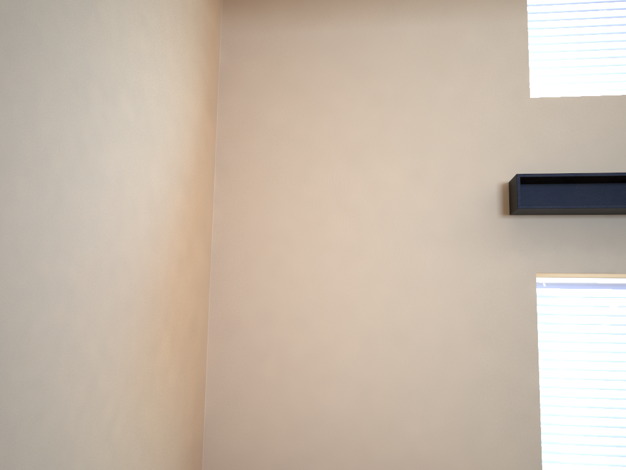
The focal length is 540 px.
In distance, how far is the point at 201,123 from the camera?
3437mm

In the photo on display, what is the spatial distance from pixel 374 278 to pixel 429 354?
0.58 meters

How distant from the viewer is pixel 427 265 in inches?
136

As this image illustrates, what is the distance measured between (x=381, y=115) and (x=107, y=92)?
1.91 m

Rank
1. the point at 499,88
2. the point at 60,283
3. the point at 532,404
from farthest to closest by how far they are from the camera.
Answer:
the point at 499,88 → the point at 532,404 → the point at 60,283

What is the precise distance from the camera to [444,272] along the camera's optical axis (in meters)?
3.45

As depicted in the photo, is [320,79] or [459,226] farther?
[320,79]

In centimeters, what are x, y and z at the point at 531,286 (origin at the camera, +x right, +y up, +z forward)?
(136, -23, 337)

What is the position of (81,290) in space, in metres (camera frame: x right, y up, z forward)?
(-0.88, -0.16, 2.06)

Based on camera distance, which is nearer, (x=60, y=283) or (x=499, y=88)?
(x=60, y=283)

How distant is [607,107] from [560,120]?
0.30 meters

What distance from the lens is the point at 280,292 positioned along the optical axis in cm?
356

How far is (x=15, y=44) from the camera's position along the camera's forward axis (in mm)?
1686

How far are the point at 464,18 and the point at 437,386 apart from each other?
95.5 inches

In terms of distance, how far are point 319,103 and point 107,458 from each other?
2.51 meters

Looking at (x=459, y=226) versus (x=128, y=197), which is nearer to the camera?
(x=128, y=197)

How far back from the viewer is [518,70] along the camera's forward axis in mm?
3551

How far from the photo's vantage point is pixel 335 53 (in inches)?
146

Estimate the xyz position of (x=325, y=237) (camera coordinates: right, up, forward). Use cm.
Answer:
(8, 8, 357)

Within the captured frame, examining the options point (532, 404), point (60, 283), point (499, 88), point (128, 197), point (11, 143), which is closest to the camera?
point (11, 143)

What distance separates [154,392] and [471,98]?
265 cm

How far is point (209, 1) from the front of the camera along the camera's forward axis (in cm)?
360

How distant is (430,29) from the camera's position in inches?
144
